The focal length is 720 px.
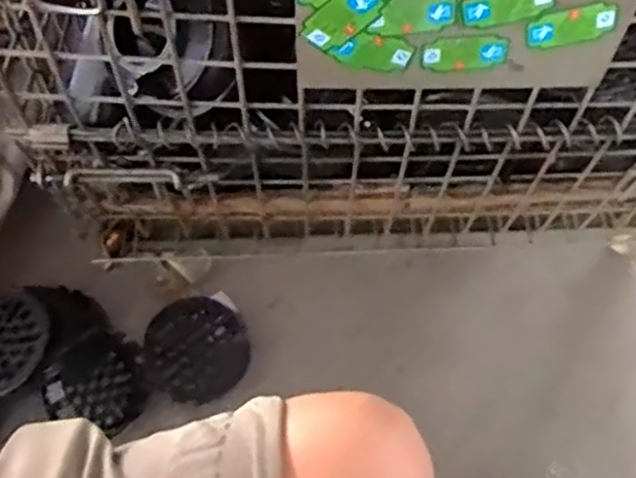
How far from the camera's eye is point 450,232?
0.885m

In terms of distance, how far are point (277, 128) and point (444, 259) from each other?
438mm

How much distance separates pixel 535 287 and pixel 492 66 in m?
0.516

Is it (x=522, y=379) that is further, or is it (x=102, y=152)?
(x=522, y=379)

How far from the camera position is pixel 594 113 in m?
0.651

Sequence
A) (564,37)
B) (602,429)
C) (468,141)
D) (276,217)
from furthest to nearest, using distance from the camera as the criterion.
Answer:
(602,429)
(276,217)
(468,141)
(564,37)

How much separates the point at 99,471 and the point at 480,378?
60.4 cm

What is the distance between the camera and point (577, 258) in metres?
1.009

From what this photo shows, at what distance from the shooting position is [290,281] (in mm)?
1018

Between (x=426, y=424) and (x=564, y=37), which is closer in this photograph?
(x=564, y=37)

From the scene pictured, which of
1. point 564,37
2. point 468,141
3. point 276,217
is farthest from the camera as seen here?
point 276,217

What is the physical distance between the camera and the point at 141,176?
2.305 feet

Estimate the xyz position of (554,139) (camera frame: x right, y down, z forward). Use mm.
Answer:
(224, -94, 664)

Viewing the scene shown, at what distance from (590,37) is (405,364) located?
0.548m

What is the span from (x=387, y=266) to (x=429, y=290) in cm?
6.7

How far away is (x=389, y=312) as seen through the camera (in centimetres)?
99.2

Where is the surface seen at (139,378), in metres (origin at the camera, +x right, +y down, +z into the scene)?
(-0.222, 0.174, 0.915)

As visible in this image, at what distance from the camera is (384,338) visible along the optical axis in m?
0.979

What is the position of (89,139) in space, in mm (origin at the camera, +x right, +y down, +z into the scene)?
(-205, -89, 649)

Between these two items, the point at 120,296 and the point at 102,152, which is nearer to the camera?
the point at 102,152

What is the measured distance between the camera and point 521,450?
2.965ft

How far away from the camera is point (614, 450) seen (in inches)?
35.55

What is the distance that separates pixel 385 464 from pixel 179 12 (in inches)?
13.89
